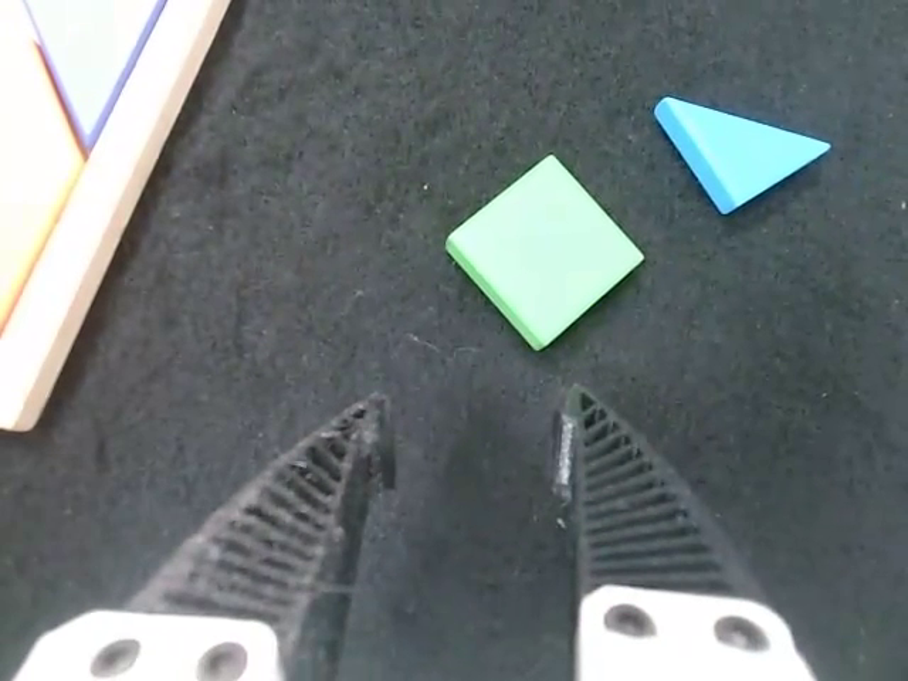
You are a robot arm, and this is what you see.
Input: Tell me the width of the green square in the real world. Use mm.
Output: 36 millimeters.
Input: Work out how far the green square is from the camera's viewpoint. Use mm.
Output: 157 millimeters.
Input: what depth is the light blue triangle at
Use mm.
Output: 169 millimeters.
